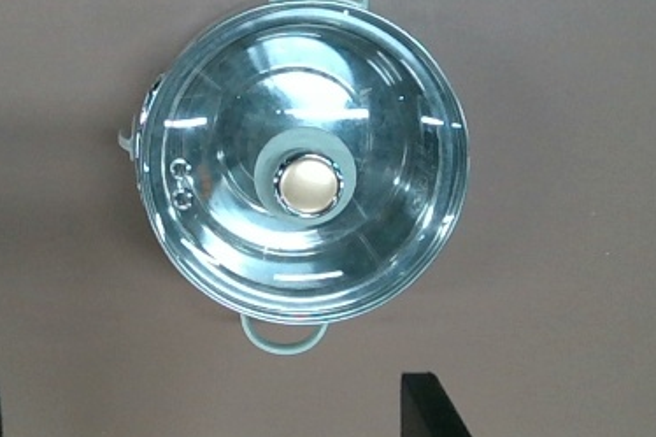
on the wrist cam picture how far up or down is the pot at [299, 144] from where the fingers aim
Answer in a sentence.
Measured in the wrist cam image, the pot at [299, 144]'s vertical distance from the end effector's aim line is 2.2 cm up.
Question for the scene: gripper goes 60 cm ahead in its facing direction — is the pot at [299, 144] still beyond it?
nope
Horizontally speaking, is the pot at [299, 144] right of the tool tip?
yep
